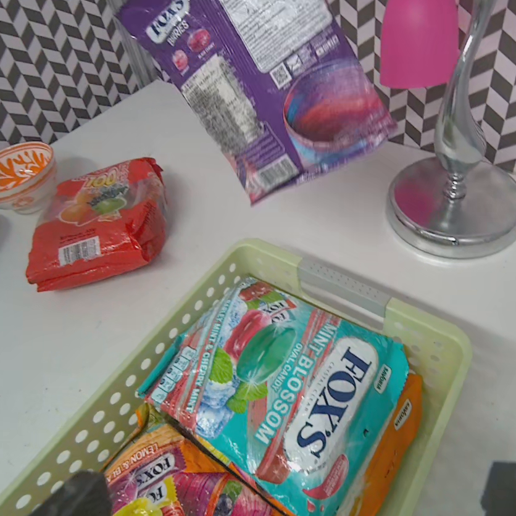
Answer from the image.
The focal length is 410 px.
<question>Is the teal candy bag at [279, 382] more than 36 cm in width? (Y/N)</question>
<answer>N</answer>
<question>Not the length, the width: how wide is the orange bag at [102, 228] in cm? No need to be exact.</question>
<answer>about 15 cm</answer>
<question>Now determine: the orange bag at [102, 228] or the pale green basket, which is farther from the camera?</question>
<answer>the orange bag</answer>
